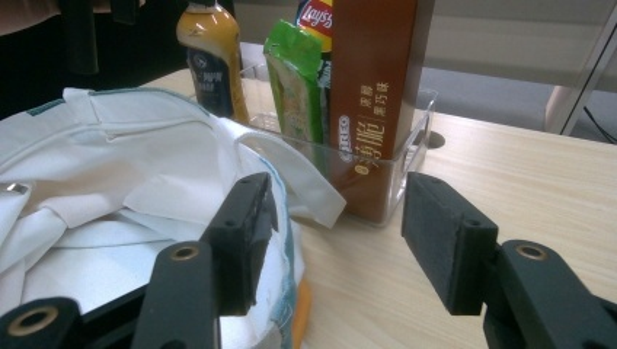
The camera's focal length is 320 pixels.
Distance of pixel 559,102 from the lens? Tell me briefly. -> Pixel 559,102 appears at a camera distance of 143.4 centimetres.
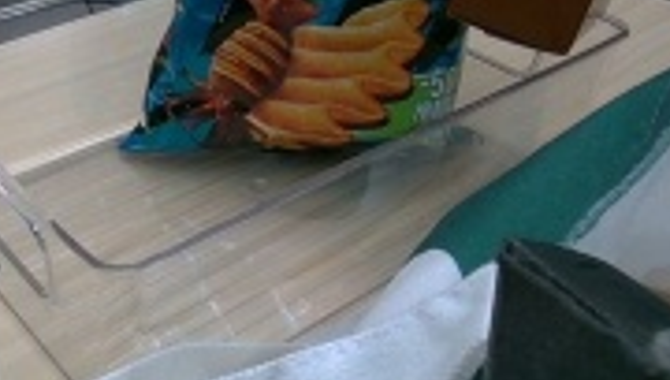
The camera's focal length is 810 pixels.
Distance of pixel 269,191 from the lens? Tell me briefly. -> Pixel 269,191 appears at a camera distance of 36.8 centimetres.
